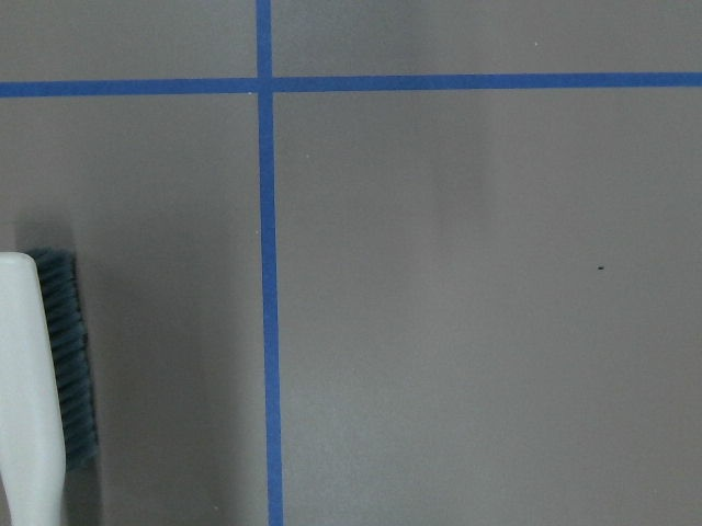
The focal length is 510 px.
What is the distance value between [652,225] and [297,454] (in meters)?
0.292

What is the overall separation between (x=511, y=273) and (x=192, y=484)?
263mm

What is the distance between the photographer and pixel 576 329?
0.352 meters

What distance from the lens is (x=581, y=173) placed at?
350 mm

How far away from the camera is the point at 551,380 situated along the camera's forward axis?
352mm

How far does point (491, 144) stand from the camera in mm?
347

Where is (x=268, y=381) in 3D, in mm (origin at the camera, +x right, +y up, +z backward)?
(-58, -82, -347)

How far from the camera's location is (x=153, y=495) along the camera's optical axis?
1.135ft

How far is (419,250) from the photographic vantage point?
348 millimetres

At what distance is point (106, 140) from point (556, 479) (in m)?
0.386

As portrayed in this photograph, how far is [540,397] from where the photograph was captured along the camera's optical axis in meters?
0.352

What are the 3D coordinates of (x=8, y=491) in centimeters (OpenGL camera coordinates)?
(-19.9, -13.3, -29.1)

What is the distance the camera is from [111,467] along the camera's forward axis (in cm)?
34.5

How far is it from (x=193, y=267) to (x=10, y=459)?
0.152 meters

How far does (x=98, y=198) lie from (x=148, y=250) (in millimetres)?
48

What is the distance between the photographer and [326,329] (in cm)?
34.7

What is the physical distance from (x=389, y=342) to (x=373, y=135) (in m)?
0.142

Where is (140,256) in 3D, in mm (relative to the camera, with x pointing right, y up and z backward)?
(-142, 3, -342)
